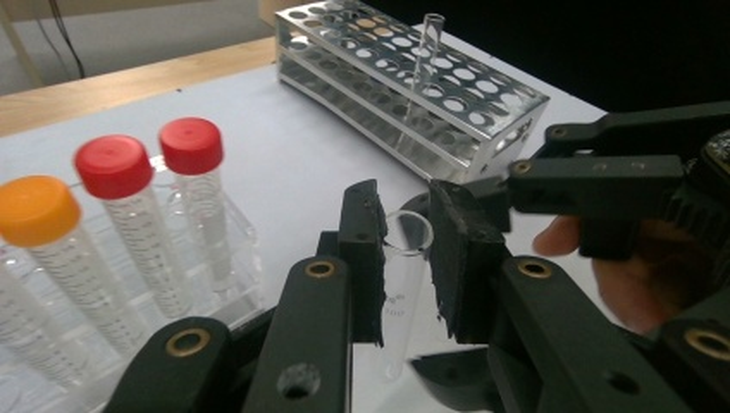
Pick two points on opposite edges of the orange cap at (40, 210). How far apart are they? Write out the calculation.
Real span ≈ 2.1 cm
Edge pixels: (40, 176), (40, 245)
Span in pixels = 245 − 176 = 69 px
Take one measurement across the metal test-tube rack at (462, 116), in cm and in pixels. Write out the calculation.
Real span ≈ 25.5 cm
Edge pixels: (278, 32), (517, 152)
Span in pixels = √((517 − 278)² + (152 − 32)²) = 267 px
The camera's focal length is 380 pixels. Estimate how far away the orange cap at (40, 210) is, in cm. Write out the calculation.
Distance = focal length × real span / span in pixels = 380 × 2.1 / 69 = 11.6 cm
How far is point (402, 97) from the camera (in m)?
0.329
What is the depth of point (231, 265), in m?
0.184
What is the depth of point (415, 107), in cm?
30.8
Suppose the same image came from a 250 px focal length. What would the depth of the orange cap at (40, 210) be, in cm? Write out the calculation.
Distance = focal length × real span / span in pixels = 250 × 2.1 / 69 = 7.6 cm
